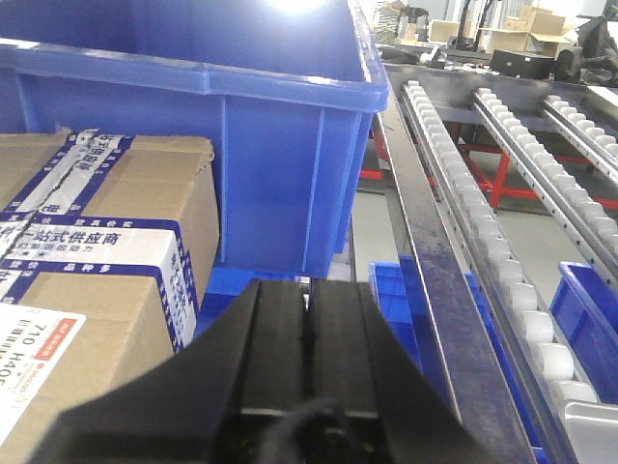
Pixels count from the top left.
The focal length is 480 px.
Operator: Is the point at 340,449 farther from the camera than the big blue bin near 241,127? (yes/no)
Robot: no
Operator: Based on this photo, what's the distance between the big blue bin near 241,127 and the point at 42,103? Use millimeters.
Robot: 132
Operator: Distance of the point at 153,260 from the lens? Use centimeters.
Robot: 23.9
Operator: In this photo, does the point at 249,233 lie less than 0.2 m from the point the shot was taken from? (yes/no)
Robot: no
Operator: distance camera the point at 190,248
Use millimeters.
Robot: 287
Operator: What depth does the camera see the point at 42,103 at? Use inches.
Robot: 12.5
